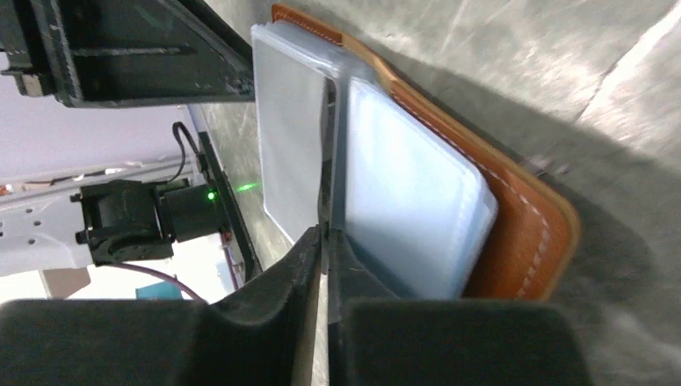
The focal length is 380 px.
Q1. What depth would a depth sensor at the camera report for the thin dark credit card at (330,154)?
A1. 12.7 cm.

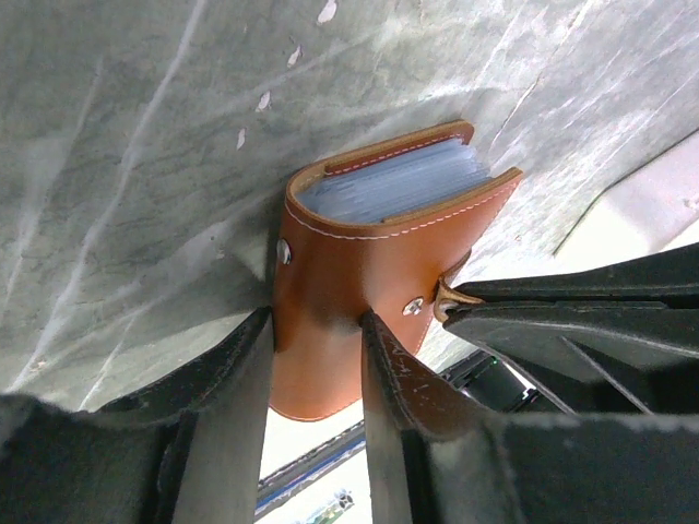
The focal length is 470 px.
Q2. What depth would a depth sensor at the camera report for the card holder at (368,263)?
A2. 11.9 cm.

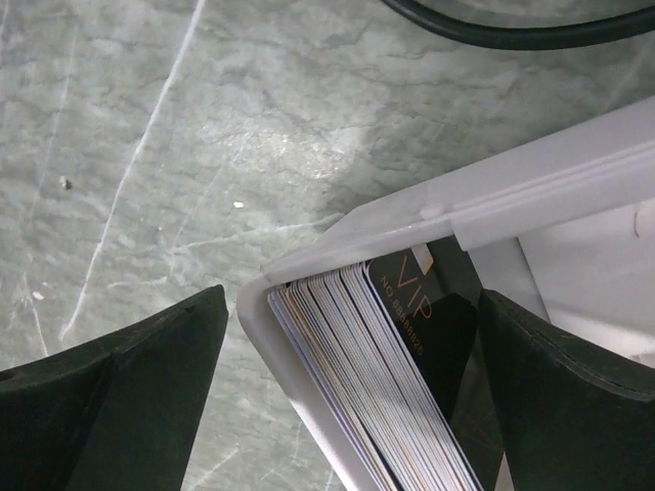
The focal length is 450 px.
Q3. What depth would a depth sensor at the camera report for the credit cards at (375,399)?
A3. 12.2 cm.

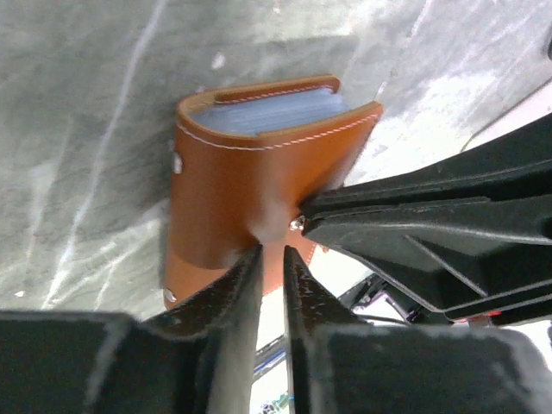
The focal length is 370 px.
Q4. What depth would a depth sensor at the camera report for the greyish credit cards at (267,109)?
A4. 12.0 cm.

